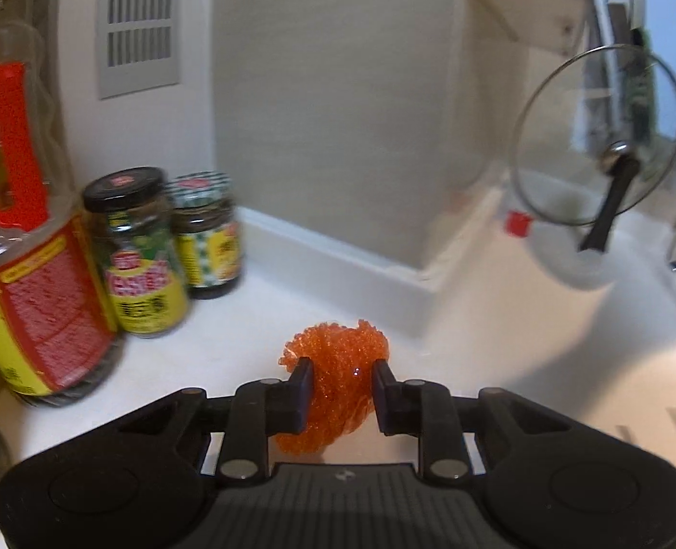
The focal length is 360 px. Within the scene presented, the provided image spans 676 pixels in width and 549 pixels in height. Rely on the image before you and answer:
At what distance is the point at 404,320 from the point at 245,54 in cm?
25.7

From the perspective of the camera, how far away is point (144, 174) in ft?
0.739

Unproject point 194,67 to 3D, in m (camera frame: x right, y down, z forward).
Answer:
(-0.132, -0.189, 0.270)

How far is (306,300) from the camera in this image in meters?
0.313

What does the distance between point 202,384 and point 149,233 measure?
0.366 feet

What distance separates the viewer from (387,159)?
0.757ft

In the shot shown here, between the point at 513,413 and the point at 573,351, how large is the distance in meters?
0.254

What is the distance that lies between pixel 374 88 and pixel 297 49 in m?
0.073

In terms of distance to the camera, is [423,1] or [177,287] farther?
[177,287]

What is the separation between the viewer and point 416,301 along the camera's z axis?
257mm

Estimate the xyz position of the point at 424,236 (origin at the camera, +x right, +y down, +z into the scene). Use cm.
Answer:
(5.9, -2.6, 24.2)

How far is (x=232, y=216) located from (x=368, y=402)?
0.207 m

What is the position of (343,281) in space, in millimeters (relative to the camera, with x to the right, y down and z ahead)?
(5, 6, 286)

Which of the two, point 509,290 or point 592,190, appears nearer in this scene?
point 509,290

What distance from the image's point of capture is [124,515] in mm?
42

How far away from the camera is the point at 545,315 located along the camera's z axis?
0.313 m

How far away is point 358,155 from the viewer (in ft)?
0.794

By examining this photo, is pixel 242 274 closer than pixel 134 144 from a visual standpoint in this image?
No

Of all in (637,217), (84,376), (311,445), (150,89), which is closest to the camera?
(311,445)

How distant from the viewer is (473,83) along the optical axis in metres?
0.213

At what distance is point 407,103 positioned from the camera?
205 mm

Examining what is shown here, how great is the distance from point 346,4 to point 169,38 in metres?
0.159

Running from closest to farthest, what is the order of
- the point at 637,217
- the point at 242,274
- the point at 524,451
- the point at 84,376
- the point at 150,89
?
the point at 524,451 → the point at 84,376 → the point at 150,89 → the point at 242,274 → the point at 637,217
